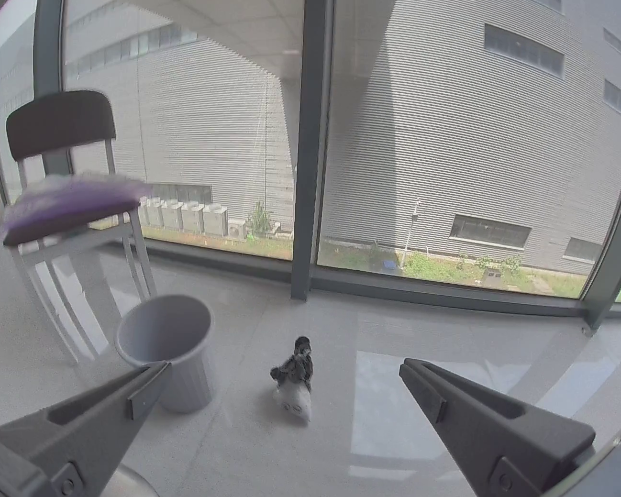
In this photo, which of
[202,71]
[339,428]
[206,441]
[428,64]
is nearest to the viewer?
[206,441]

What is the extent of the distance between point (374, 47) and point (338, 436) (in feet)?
3.56

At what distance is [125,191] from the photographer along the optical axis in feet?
1.76

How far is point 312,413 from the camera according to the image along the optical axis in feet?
1.83

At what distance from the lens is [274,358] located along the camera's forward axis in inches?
27.47

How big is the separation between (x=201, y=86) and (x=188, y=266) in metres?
0.78

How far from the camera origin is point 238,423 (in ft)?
1.67

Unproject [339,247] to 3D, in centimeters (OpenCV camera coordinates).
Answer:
(11.8, -0.4, 99.0)

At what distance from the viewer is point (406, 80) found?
2.205 ft

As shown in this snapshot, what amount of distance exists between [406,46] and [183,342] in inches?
43.77

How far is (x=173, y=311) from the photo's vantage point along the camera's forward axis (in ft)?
1.87

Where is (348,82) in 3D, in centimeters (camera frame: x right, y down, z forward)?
(13.4, -53.5, 70.9)

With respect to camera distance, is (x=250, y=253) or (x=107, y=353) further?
(x=250, y=253)

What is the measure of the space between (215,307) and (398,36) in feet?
3.65

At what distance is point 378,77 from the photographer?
683 millimetres

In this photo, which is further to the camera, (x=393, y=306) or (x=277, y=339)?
(x=393, y=306)

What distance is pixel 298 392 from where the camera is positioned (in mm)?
543

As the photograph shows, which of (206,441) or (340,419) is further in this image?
(340,419)

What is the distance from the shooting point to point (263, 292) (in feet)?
3.18

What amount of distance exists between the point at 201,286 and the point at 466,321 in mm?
1069

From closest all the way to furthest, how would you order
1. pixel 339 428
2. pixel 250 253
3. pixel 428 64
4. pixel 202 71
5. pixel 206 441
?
1. pixel 206 441
2. pixel 339 428
3. pixel 428 64
4. pixel 202 71
5. pixel 250 253

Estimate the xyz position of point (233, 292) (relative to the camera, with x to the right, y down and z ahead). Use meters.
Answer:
(-0.304, 0.175, 0.952)

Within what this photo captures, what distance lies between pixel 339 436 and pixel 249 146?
0.94 m
